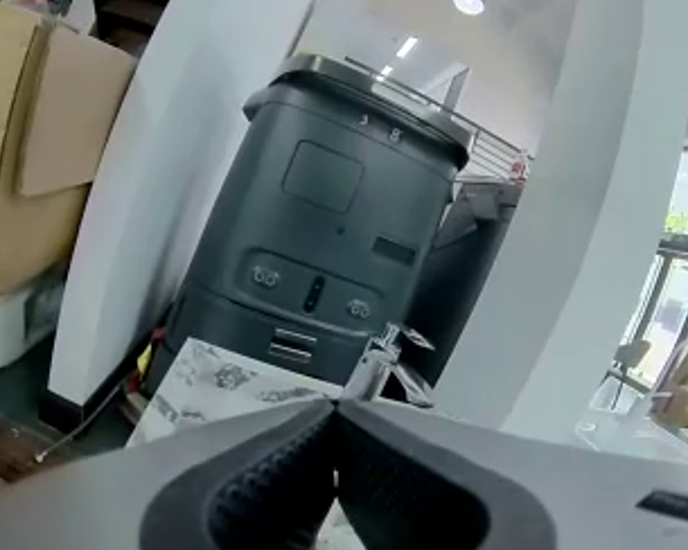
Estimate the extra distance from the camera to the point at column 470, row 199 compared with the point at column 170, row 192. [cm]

32 cm.

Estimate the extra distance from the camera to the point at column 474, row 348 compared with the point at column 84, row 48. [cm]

36 cm.

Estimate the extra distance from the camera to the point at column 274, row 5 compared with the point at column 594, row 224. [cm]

36 cm.

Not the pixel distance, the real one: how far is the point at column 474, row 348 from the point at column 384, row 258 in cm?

29 cm.

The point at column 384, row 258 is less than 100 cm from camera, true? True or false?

True.

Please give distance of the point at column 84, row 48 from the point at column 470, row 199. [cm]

110 cm.

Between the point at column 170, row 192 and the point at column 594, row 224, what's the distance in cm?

91 cm.

